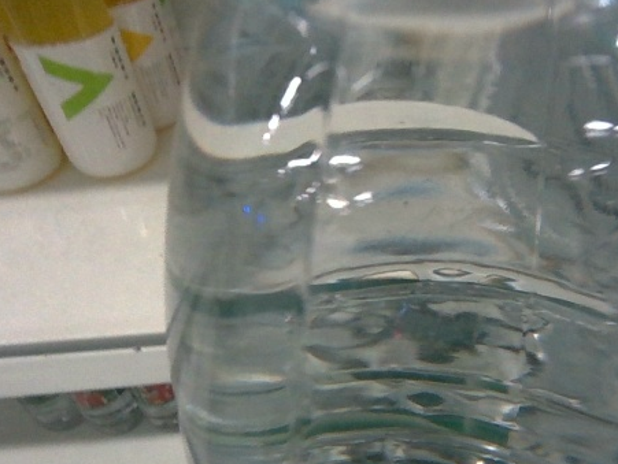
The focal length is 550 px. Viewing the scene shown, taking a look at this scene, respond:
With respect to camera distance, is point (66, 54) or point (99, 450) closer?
point (66, 54)

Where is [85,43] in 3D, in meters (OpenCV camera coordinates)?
(-0.137, -0.117, 0.358)

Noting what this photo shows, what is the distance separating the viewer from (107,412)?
1.860 feet

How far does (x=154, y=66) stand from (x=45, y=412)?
1.257 feet

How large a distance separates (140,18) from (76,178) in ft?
0.417

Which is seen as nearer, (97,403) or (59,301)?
(59,301)

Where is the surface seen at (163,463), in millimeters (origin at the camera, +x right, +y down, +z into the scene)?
(-151, 242, 567)

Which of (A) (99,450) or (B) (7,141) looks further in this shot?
(A) (99,450)

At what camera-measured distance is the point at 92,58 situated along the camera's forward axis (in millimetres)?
363

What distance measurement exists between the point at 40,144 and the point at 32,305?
0.128m

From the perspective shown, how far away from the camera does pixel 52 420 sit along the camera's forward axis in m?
0.573

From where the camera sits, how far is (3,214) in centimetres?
42.5

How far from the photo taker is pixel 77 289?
1.128 ft

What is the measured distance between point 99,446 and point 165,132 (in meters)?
0.367

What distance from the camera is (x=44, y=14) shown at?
343 mm

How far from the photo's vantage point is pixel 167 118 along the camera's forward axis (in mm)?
430

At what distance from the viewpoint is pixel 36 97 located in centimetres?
38.1
